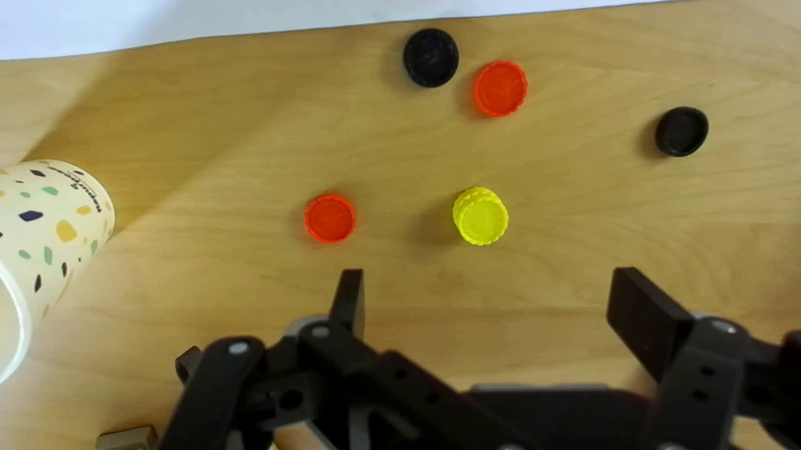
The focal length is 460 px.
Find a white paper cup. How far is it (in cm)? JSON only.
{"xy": [59, 219], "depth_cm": 22.1}
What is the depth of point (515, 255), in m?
0.32
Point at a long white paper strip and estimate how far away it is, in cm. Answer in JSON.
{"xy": [188, 18], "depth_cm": 24.5}
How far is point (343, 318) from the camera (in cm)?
12.5
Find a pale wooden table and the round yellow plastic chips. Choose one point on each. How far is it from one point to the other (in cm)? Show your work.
Pale wooden table: at (594, 206), depth ≈ 31.4 cm
Round yellow plastic chips: at (481, 216), depth ≈ 29.0 cm
Difference across the image ≈ 8.2 cm
Depth difference = 31.4 - 29.0 = 2.4 cm
Total distance = √(difference across the image² + depth difference²) = √(8.2² + 2.4²) = 8.5 cm
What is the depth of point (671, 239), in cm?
33.1
